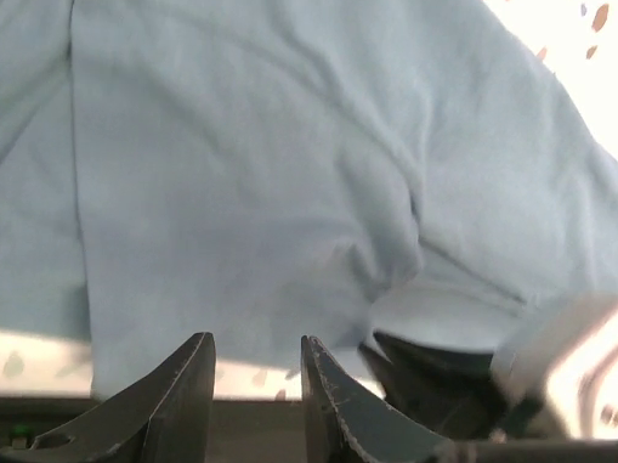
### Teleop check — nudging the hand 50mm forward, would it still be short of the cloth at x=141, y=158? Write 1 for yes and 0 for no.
1

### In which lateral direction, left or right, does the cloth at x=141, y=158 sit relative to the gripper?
Looks like left.

